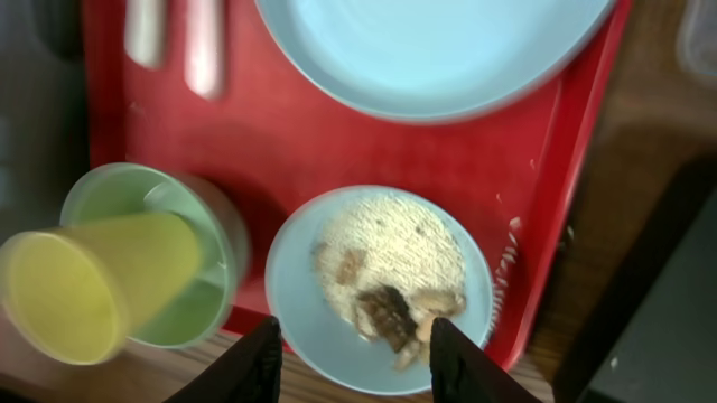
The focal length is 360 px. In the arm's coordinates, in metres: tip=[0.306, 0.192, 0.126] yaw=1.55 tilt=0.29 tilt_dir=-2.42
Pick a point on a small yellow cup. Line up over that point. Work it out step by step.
Small yellow cup: pixel (110, 274)
Where the gripper would land: (398, 214)
Error right in the image ≈ -0.135 m
Error up in the image ≈ -0.021 m
Image right, in the arm's axes = (cos(yaw), sin(yaw)) = (cos(1.55), sin(1.55)) = (0.021, 1.000)
Image up, in the arm's axes = (-sin(yaw), cos(yaw)) = (-1.000, 0.021)
Move = error right × image right + error up × image up = -0.135 × (0.021, 1.000) + (-0.021) × (-1.000, 0.021) = (0.018, -0.135) m
New position = tip + move = (0.306, 0.192) + (0.018, -0.135) = (0.324, 0.057) m
Length of the move = √(0.018² + (-0.135)²) = 0.136 m
Already lined up (within 0.02 m)? 0.136 ≥ 0.02, so no
